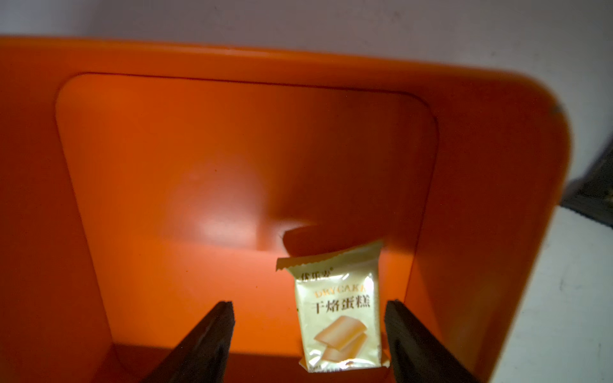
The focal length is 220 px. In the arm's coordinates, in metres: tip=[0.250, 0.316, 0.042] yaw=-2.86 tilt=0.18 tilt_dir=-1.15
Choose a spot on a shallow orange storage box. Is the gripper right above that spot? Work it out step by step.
Shallow orange storage box: at (173, 152)
Where the gripper would land: (309, 285)
Offset right in the image ~ -0.069 m
Offset up in the image ~ 0.061 m
Image right, in the arm's axes = (cos(yaw), sin(yaw)) = (cos(-2.86), sin(-2.86)) = (-0.961, -0.278)
Image up, in the arm's axes = (-sin(yaw), cos(yaw)) = (0.278, -0.961)
Move = offset right * image right + offset up * image up = -0.069 * (-0.961, -0.278) + 0.061 * (0.278, -0.961) = (0.083, -0.039) m
Target = tip + move = (0.250, 0.316) + (0.083, -0.039) = (0.333, 0.277) m
Length of the move = sqrt(0.083**2 + (-0.039)**2) = 0.092 m
Lined up (within 0.02 m)? 0.092 >= 0.02, so no
